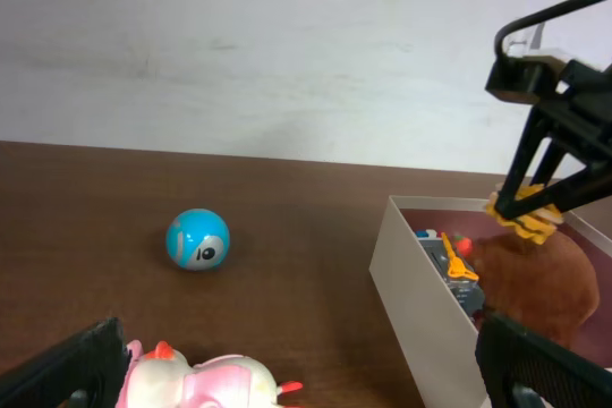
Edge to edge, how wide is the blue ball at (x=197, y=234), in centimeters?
Roughly 5.6 cm.
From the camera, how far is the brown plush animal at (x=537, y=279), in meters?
Its depth is about 0.314 m.
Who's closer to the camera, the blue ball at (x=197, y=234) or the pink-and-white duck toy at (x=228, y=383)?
Should be the pink-and-white duck toy.
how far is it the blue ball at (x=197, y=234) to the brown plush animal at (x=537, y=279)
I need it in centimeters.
roughly 30.0 cm
